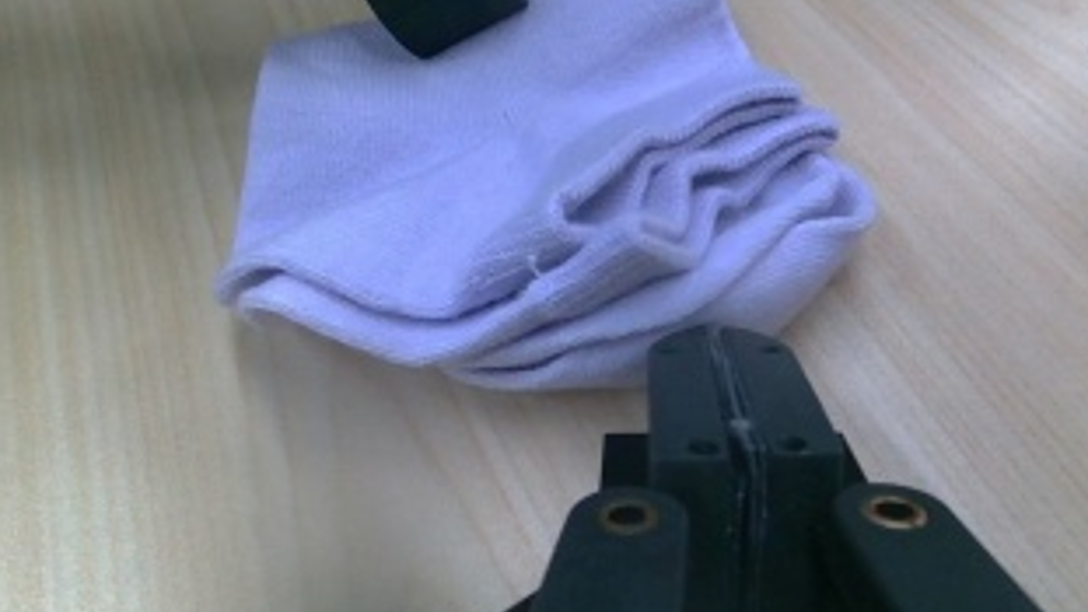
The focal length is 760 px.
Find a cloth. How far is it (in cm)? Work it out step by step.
Pixel: (557, 194)
Endpoints: (219, 290), (801, 99)
Size in the image = √((801 − 219)² + (290 − 99)²) = 613 px
True size ≈ 9.1 cm
Depth = focal length × true size ÷ size in the image = 760 × 9.1 ÷ 613 = 11.3 cm
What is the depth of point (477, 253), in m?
0.108
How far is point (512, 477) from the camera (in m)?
0.112
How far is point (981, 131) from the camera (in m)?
0.148
